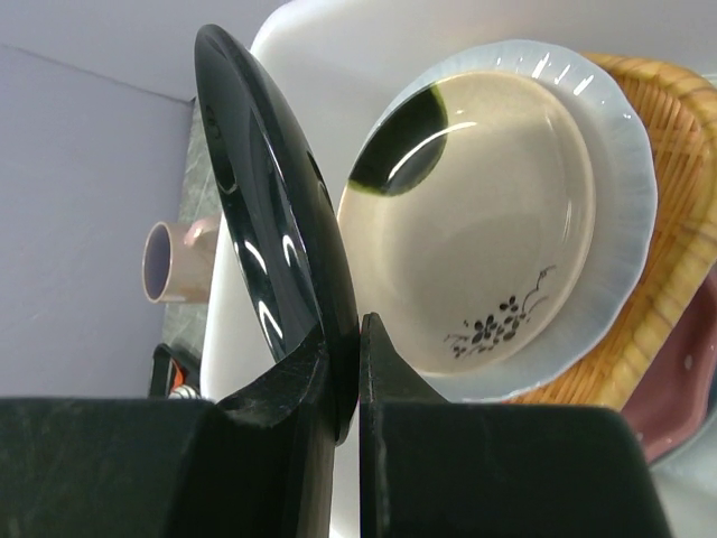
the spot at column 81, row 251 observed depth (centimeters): 68
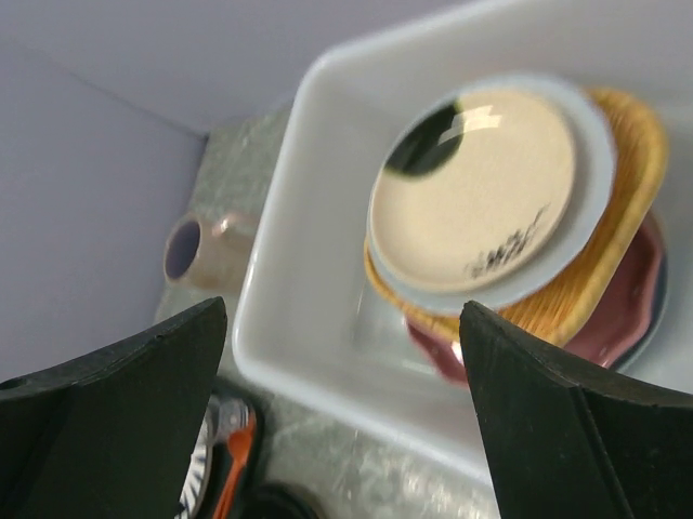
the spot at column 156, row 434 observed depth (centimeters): 10
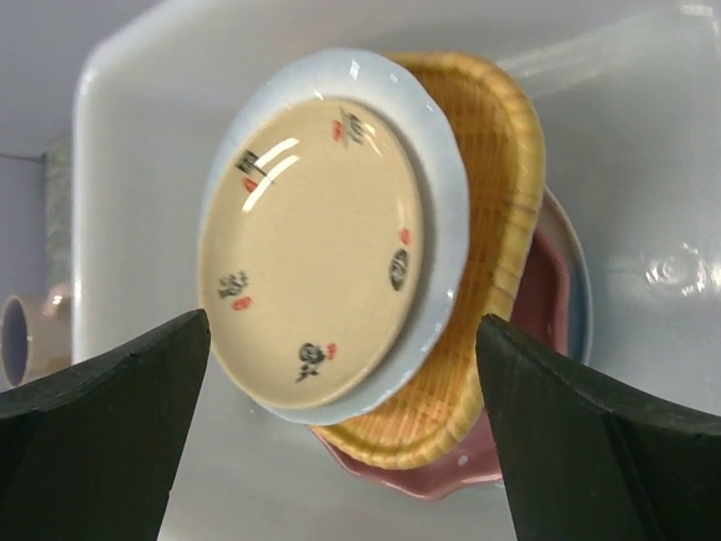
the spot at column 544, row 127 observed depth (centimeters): 26
